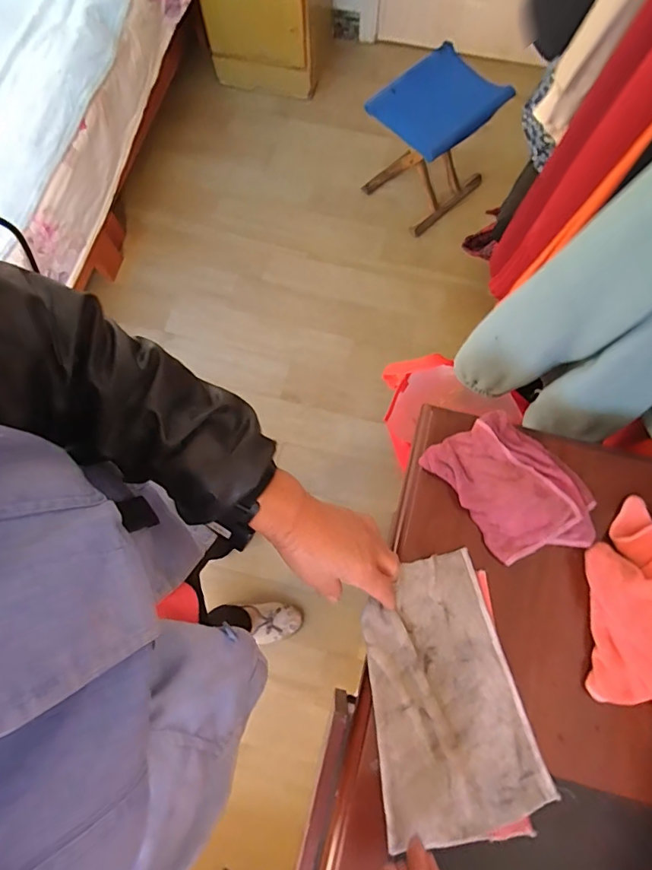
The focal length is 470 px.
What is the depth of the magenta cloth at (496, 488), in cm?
49.4
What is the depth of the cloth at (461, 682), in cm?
45.4
